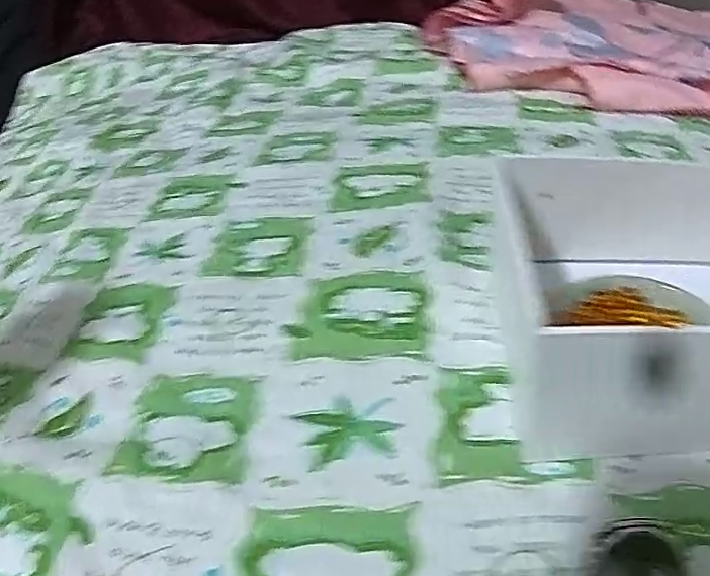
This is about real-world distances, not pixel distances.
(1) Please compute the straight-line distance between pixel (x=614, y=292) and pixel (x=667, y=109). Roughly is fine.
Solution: approx. 26 centimetres
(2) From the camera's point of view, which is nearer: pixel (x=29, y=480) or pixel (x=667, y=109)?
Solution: pixel (x=29, y=480)
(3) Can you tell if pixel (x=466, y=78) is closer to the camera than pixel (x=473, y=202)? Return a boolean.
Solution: false
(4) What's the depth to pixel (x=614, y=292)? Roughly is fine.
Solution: approx. 14 centimetres
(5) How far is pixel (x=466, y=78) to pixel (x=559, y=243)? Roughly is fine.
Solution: approx. 21 centimetres
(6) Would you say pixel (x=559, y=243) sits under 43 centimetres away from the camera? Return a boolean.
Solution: true
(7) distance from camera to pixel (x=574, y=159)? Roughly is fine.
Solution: approx. 20 centimetres
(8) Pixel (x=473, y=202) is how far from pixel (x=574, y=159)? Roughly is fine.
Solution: approx. 7 centimetres
